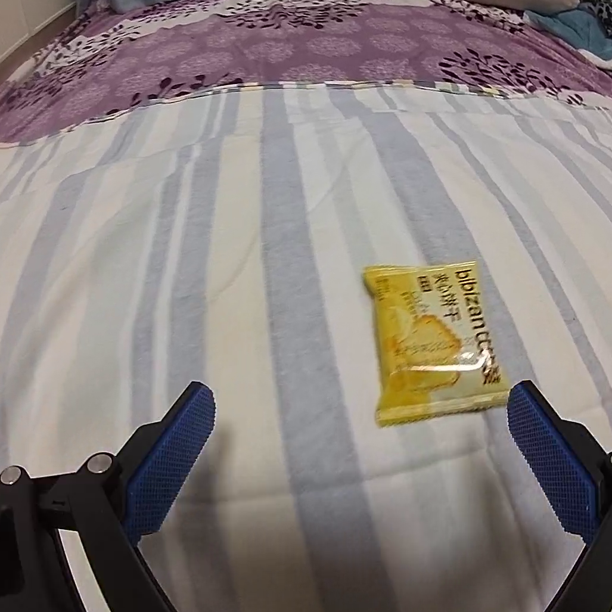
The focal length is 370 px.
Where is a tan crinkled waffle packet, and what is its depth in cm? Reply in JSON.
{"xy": [436, 348], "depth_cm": 14.7}
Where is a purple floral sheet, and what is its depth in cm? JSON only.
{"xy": [379, 28], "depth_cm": 62.6}
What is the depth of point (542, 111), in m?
0.47
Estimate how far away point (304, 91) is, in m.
0.43
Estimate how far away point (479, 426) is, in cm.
14.0
